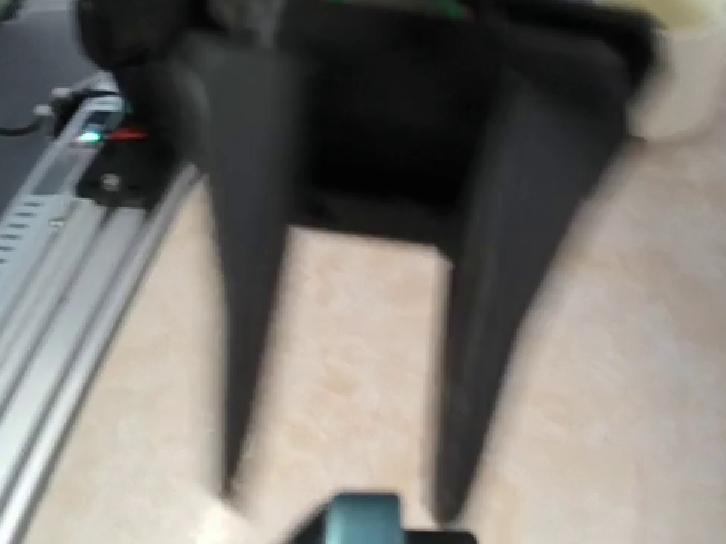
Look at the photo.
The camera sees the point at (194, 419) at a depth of 40 centimetres.
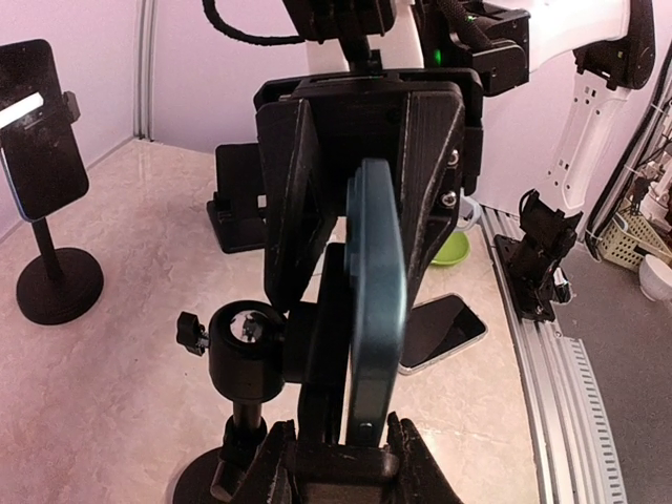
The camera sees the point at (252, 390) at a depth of 11 centimetres.
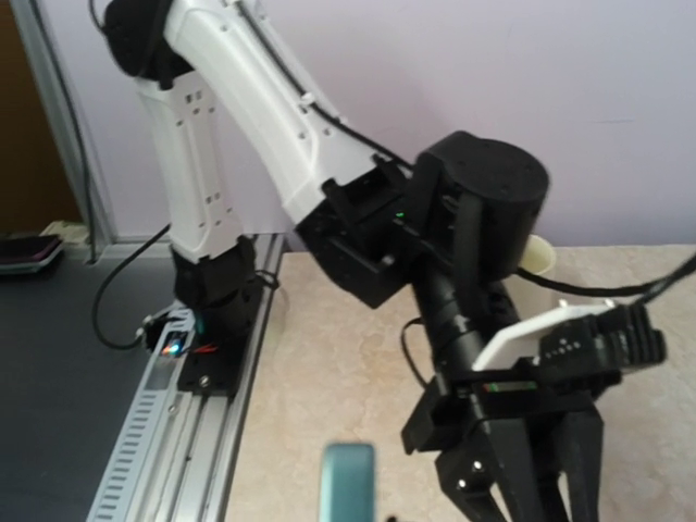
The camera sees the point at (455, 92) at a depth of 70 centimetres.
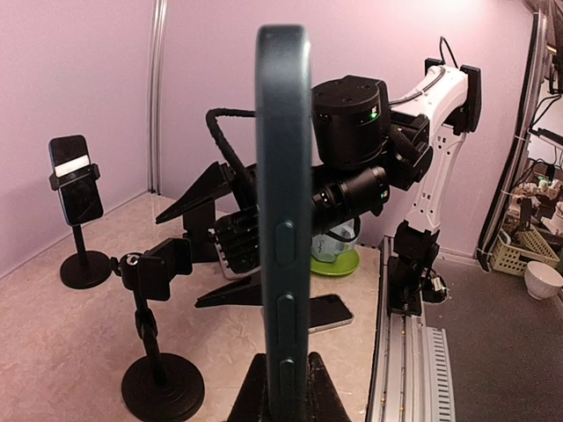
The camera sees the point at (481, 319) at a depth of 52 centimetres.
